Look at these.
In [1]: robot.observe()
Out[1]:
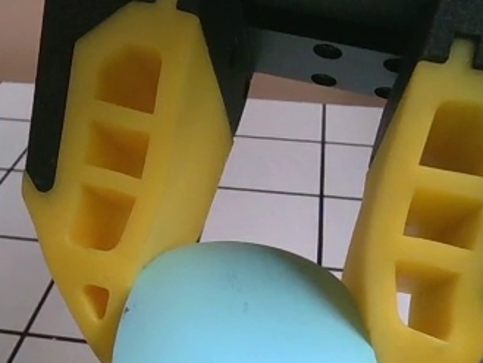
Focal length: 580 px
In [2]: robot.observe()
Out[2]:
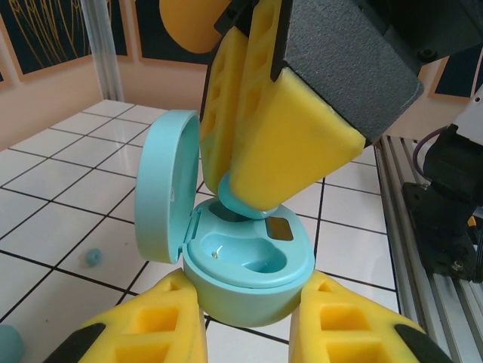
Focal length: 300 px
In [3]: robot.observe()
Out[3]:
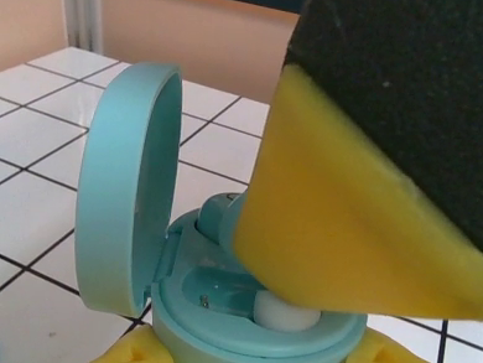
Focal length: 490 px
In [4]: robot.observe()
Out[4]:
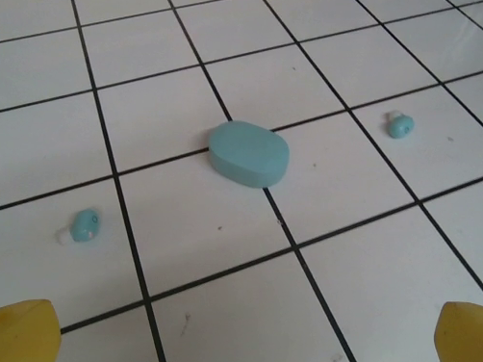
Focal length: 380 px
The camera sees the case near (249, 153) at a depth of 26.7 cm.
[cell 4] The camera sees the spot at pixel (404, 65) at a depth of 36.4 cm.
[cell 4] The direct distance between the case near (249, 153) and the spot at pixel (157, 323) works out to 12.5 cm.
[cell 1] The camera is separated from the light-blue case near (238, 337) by 8.4 cm.
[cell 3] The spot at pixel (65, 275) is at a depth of 36.7 cm.
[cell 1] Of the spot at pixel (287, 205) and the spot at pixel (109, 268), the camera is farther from the spot at pixel (287, 205).
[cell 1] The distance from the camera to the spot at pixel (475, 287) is 8.9 cm.
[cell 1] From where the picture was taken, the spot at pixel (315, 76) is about 14.9 cm away.
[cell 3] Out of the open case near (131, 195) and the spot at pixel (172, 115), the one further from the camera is the spot at pixel (172, 115).
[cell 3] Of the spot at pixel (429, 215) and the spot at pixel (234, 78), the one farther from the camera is the spot at pixel (234, 78).
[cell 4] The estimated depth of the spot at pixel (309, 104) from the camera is 33.0 cm.
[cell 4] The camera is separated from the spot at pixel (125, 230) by 25.6 cm.
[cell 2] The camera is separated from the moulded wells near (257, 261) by 9.1 cm.
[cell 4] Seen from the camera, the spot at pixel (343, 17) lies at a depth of 40.7 cm.
